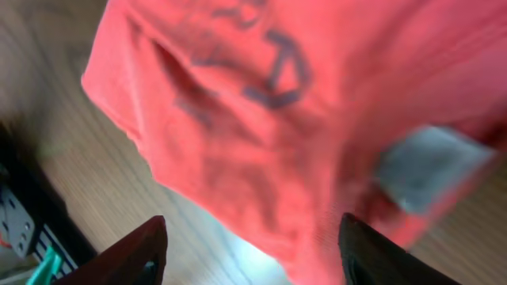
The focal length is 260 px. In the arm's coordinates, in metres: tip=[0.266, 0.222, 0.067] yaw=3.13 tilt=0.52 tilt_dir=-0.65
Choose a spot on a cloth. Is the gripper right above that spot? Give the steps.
Cloth: pixel (263, 92)
Where the gripper would land: (302, 181)
Offset right in the picture ≈ -0.028 m
Offset up in the picture ≈ 0.057 m
Picture right, in the arm's axes = (cos(yaw), sin(yaw)) = (cos(3.13), sin(3.13)) = (-1.000, 0.012)
Picture up, in the arm's axes = (-sin(yaw), cos(yaw)) = (-0.012, -1.000)
Move = offset right × picture right + offset up × picture up = -0.028 × (-1.000, 0.012) + 0.057 × (-0.012, -1.000) = (0.027, -0.057) m
Target = tip + move = (0.266, 0.222) + (0.027, -0.057) = (0.293, 0.165) m
Length of the move = √(0.027² + (-0.057)²) = 0.063 m
Lined up (within 0.02 m)? 0.063 ≥ 0.02, so no
